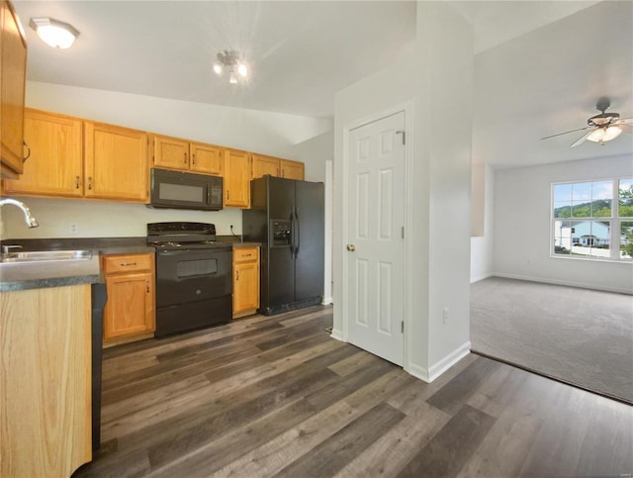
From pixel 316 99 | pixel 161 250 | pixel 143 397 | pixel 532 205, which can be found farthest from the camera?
pixel 532 205

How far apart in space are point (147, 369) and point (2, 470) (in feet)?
3.91

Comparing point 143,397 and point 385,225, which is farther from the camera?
point 385,225

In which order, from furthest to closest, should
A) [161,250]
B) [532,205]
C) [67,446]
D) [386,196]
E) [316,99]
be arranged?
[532,205]
[316,99]
[161,250]
[386,196]
[67,446]

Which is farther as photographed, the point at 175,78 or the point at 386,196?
the point at 175,78

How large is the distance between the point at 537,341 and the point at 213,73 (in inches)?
172

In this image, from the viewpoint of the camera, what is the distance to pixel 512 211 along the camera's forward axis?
647 cm

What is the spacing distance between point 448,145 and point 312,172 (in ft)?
7.81

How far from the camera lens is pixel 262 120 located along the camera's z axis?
162 inches

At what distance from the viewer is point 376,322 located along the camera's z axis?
247cm

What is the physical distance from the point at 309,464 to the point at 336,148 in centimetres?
256

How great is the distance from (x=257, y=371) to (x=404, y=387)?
1130 millimetres

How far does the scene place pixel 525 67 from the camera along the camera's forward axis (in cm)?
264

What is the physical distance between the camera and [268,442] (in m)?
1.47

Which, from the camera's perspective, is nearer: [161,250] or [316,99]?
[161,250]

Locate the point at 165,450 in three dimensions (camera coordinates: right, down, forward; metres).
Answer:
(-0.79, 1.11, 1.42)

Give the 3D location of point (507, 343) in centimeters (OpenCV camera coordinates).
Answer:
(193, 106, 273)

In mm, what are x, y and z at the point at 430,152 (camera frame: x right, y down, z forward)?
(863, -650, 2045)

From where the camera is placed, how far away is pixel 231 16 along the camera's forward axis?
2.10 metres

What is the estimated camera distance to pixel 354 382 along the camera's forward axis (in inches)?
80.5

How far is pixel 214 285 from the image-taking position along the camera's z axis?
10.3ft

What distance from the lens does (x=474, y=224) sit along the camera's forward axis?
638cm

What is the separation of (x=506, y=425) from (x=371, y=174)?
6.60 feet
